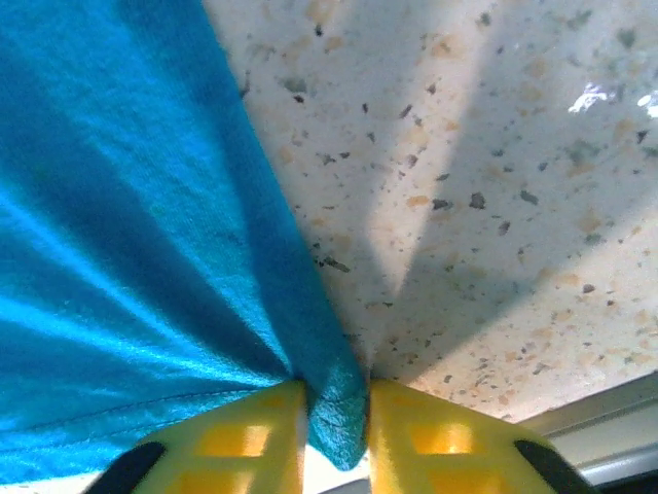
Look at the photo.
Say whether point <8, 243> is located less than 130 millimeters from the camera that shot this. yes
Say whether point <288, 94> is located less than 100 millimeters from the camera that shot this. yes
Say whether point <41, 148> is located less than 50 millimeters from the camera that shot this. no
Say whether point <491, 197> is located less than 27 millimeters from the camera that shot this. no
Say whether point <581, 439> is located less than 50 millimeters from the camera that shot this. no
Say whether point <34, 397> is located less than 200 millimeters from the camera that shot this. yes
